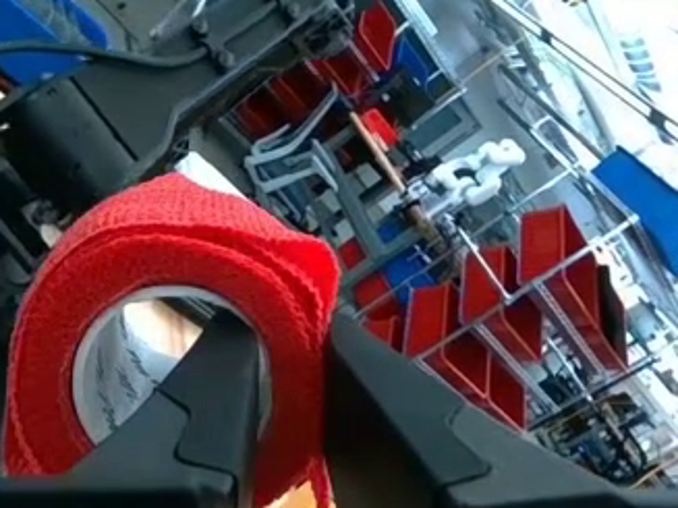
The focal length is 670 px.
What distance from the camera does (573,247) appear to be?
130.22 inches

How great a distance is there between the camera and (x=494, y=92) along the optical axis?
5.46 meters

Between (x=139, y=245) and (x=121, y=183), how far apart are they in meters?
0.25

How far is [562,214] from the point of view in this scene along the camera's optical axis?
3439 millimetres

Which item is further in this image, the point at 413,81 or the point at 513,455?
the point at 413,81

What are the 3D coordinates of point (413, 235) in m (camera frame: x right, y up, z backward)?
(0.380, 0.106, -3.741)

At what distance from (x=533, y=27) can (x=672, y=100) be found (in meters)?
1.10

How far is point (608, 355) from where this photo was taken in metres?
3.66

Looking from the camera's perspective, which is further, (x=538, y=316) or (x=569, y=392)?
(x=569, y=392)

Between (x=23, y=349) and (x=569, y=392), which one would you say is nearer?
(x=23, y=349)

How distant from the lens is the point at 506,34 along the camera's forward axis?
5.48 meters

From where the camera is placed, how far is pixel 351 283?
3.84 m

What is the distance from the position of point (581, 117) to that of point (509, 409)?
266.7cm

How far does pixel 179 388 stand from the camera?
0.07 meters

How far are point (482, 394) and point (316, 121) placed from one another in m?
1.77

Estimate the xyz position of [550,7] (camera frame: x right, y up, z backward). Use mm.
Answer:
(1524, 1826, -5159)

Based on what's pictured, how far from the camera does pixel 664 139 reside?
4.78 meters
